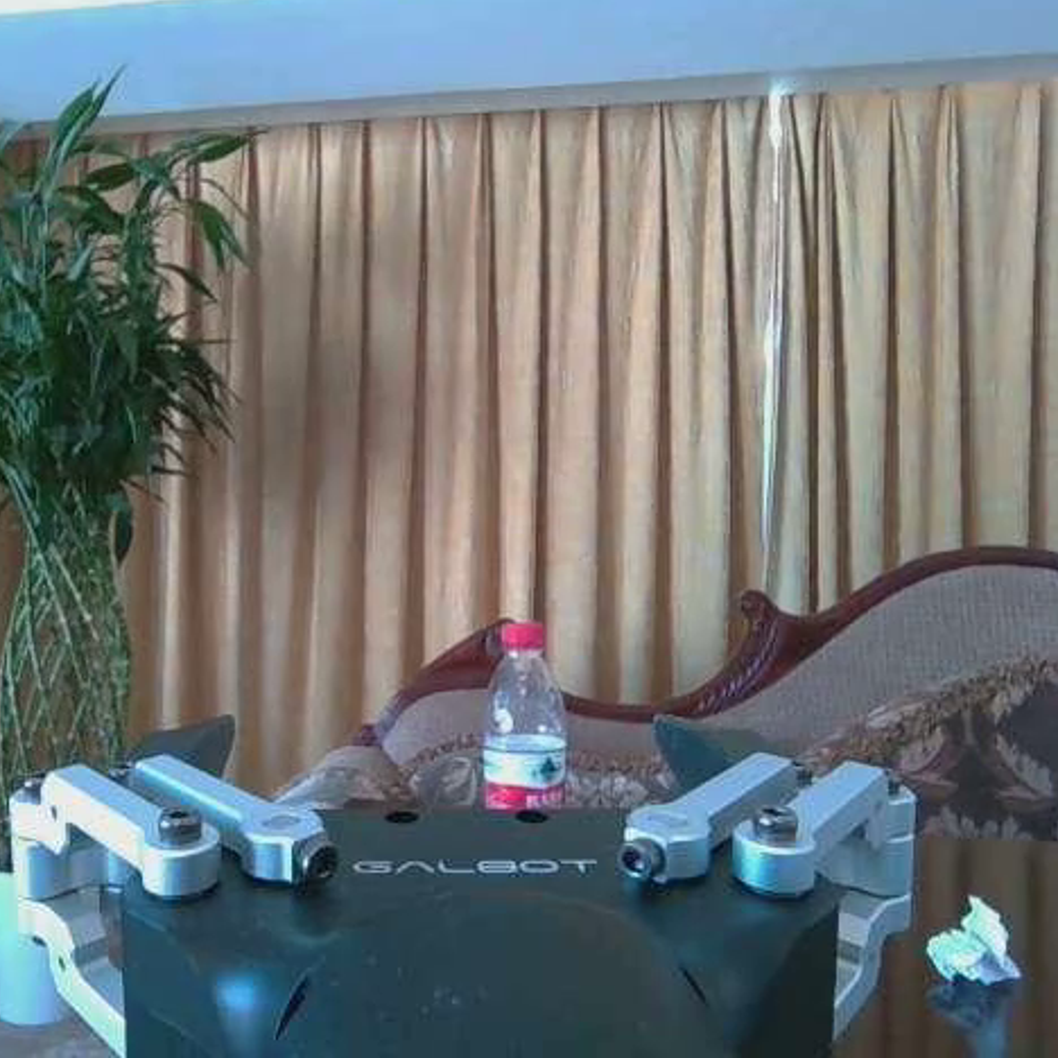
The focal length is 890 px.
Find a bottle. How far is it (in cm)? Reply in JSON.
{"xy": [523, 715], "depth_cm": 66.6}
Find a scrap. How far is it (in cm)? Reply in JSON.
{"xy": [973, 939], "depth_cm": 55.1}
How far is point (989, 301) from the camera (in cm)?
245.9
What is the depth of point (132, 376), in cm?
189.6
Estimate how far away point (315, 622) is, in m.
2.710
